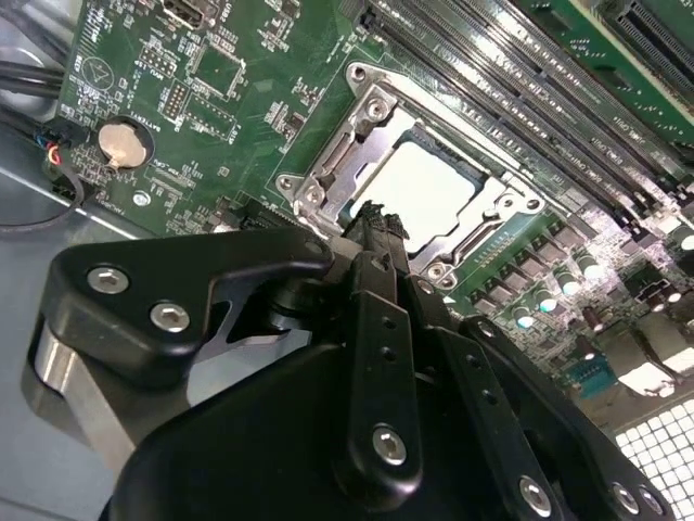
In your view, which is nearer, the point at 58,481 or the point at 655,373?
the point at 58,481

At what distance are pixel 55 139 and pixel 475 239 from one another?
18.1 centimetres

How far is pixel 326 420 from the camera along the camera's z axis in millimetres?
70

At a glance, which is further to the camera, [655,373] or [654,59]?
[655,373]

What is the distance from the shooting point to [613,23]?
14.2 cm

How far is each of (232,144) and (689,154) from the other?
185 mm

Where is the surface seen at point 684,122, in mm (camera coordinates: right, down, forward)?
(108, -44, 136)

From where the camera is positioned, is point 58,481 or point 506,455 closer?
point 506,455

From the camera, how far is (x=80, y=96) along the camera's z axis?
0.174 meters

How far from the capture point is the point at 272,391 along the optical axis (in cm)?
7.1

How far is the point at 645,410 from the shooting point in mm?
217

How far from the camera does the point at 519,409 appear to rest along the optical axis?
0.100m

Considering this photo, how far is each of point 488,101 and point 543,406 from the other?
11.5cm

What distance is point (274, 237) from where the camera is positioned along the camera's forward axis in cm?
10.6

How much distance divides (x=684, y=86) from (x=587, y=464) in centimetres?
14.0

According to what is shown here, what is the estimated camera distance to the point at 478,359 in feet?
0.310

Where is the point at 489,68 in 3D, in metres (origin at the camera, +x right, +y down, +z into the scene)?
(0.053, -0.069, 0.156)

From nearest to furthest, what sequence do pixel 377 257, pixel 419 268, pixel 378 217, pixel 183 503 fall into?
pixel 183 503, pixel 377 257, pixel 378 217, pixel 419 268

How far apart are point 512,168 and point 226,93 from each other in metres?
0.120

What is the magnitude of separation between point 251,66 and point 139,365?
13.2cm

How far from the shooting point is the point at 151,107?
0.175 meters

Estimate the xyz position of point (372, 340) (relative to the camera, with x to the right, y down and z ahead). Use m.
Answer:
(0.005, 0.016, 0.084)

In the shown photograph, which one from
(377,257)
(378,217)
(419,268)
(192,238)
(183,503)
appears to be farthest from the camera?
(419,268)
